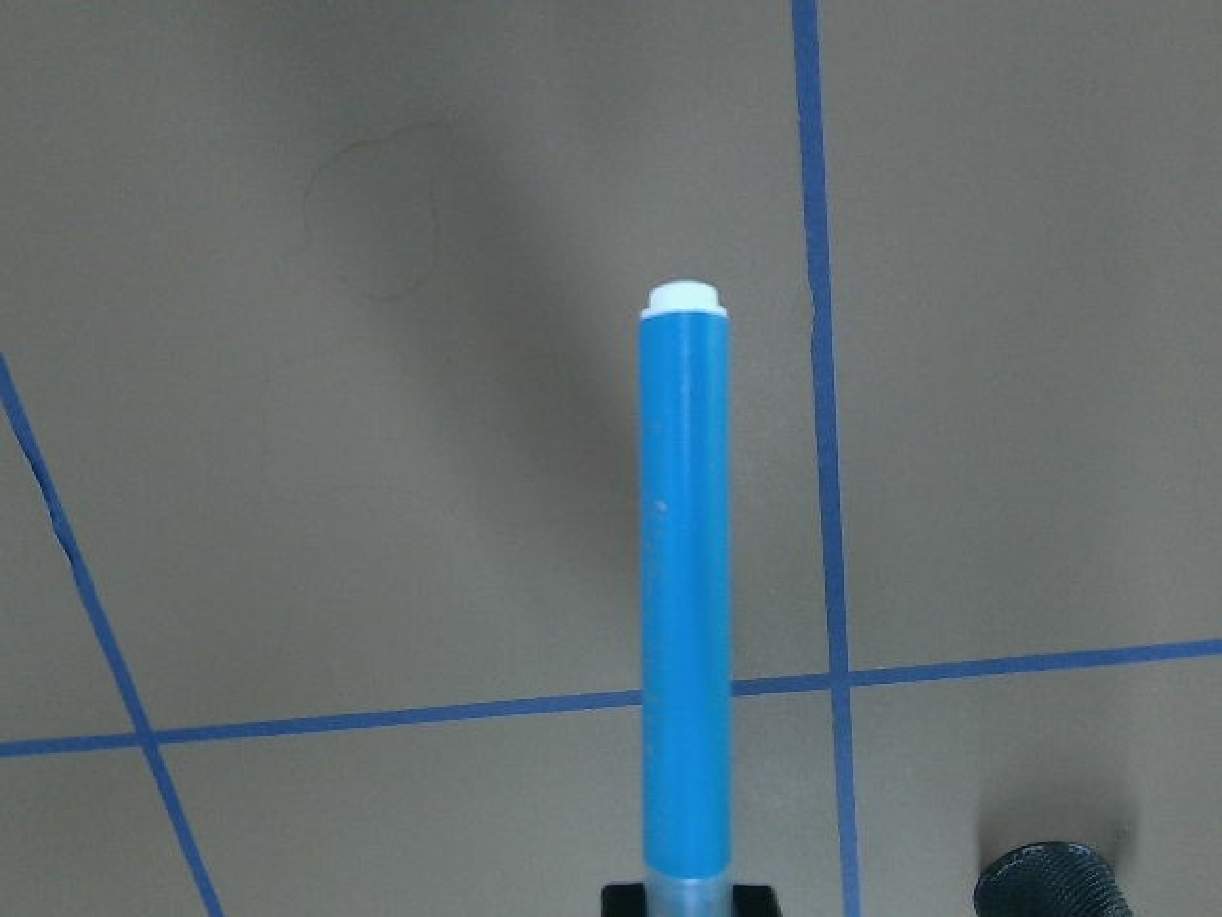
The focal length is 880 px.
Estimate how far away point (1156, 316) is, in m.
0.396
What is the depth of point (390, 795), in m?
0.526
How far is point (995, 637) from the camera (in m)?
0.463
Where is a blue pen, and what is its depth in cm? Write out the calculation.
Pixel: (684, 323)
Edges: (641, 599), (727, 598)
Span in pixels = sqrt((727 - 641)^2 + (599 - 598)^2) = 86 px
Physical span ≈ 1.4 cm
Depth = focal length * physical span / span in pixels = 880 * 1.4 / 86 = 14.3 cm
